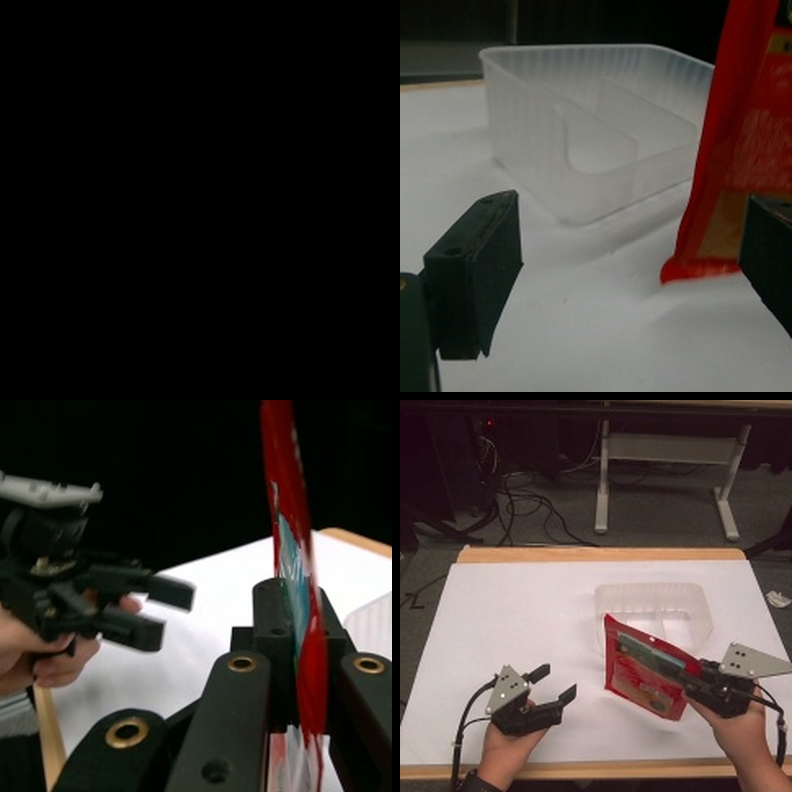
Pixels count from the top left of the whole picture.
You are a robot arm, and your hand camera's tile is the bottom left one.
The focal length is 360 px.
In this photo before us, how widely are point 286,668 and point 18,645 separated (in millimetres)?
252

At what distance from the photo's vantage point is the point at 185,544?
1352mm

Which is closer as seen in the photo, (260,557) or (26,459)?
(260,557)

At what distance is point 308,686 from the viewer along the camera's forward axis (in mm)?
67

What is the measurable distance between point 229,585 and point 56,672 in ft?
0.941

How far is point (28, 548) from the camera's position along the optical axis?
0.275 m

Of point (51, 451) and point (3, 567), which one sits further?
point (51, 451)

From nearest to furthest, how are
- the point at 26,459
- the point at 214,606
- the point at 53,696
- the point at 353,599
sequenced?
the point at 53,696 < the point at 353,599 < the point at 214,606 < the point at 26,459

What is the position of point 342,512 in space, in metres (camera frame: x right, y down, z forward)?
(0.673, -0.389, 1.548)

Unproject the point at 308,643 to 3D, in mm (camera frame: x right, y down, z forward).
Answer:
(21, 9, 65)

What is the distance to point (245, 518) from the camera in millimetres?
1448

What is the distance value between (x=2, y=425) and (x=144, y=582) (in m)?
0.857

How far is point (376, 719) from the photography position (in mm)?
54

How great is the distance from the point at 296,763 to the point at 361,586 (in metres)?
0.440

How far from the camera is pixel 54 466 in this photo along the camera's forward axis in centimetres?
103.1

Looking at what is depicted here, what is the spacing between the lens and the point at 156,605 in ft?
1.687

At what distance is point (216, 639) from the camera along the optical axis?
1.376ft
